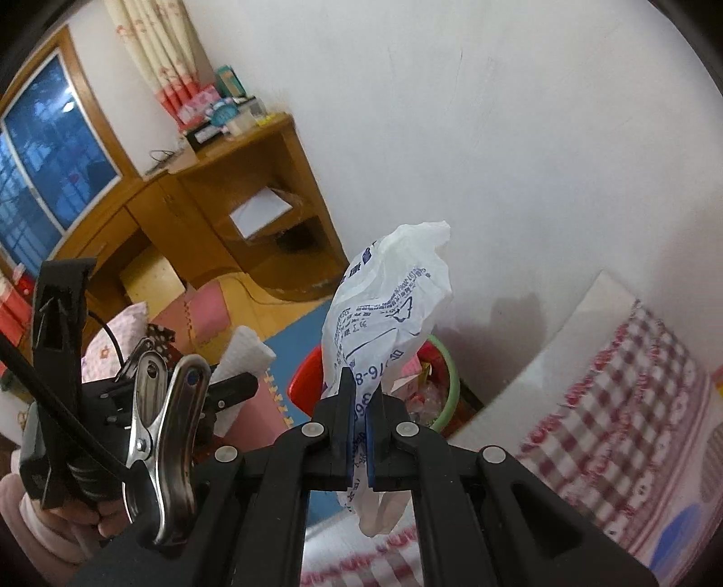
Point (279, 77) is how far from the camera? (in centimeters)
Approx. 54.7 centimeters

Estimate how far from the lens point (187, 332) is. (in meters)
Approx. 1.412 meters

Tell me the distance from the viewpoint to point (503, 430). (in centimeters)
Approx. 15.7 centimeters

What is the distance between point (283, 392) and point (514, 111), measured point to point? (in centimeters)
Approx. 112.4 centimeters

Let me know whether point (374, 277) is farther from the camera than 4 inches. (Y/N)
Y

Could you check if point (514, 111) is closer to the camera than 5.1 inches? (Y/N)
N

